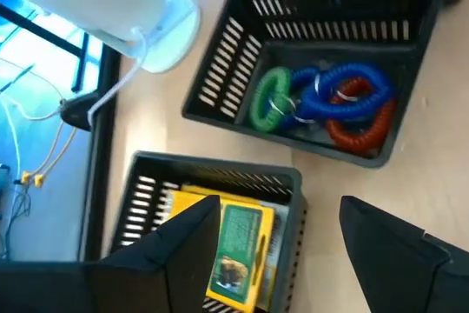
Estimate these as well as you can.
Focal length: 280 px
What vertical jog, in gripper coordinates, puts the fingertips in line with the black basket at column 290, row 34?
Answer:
74 millimeters up
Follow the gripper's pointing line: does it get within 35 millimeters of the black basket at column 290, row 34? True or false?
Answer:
false
